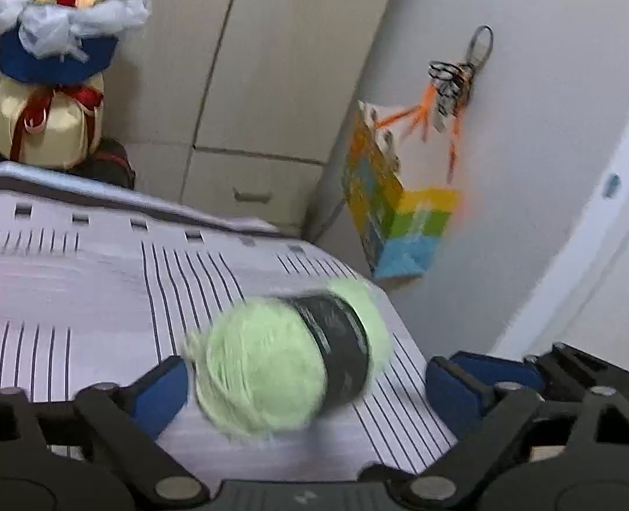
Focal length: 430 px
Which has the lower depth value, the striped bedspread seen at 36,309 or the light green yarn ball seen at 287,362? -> the light green yarn ball
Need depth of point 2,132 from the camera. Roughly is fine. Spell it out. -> five hundred fifty-two millimetres
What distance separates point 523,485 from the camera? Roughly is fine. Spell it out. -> fifty-six millimetres
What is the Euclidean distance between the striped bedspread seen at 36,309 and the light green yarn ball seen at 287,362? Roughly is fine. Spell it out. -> one hundred seventy millimetres
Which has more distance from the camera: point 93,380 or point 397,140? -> point 397,140
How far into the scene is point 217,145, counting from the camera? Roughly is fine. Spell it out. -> nine hundred forty-three millimetres
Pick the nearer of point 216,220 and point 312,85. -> point 216,220
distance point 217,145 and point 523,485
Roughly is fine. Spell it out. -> nine hundred sixty-four millimetres
